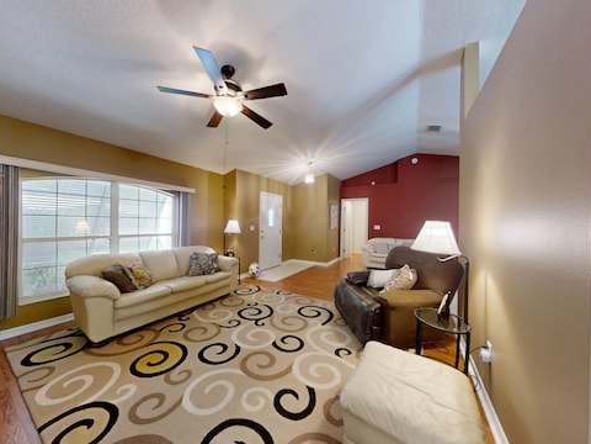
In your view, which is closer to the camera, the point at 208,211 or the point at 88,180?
the point at 88,180

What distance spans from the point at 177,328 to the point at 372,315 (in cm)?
213

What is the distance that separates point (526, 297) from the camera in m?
1.18

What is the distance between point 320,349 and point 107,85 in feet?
10.7

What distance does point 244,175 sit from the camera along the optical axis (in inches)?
197

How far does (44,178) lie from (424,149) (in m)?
6.86

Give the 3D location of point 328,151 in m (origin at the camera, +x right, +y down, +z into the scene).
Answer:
(0.62, -1.39, 4.66)

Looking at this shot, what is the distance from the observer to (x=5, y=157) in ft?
7.28

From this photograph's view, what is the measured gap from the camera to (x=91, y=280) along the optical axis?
2370mm

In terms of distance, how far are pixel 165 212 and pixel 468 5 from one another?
14.4 feet

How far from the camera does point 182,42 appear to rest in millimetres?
1881

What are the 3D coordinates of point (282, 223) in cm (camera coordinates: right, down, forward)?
(-38, 6, 641)

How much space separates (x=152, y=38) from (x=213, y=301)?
311cm

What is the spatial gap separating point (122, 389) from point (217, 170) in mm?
3719

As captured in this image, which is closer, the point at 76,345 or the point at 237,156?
the point at 76,345

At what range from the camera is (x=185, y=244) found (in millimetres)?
4054

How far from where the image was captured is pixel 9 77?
1.90 metres

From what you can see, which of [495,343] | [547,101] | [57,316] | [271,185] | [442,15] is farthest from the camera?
[271,185]

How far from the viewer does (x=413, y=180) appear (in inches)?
250

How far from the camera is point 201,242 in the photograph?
172 inches

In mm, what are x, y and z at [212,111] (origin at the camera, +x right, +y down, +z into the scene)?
(-1042, -1362, 2884)

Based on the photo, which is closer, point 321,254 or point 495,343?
point 495,343

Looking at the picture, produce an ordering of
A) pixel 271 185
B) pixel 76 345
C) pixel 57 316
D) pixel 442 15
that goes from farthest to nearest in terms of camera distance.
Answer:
pixel 271 185
pixel 57 316
pixel 76 345
pixel 442 15
